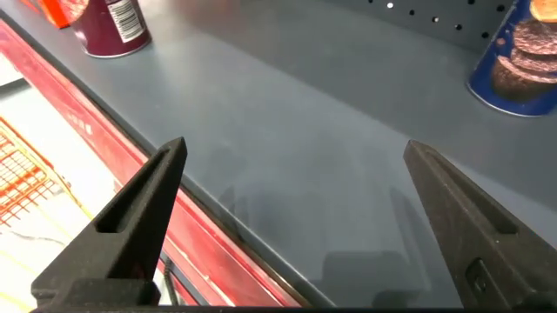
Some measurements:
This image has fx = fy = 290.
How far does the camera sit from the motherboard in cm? Can't see any motherboard
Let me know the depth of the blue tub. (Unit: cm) 24.0 centimetres
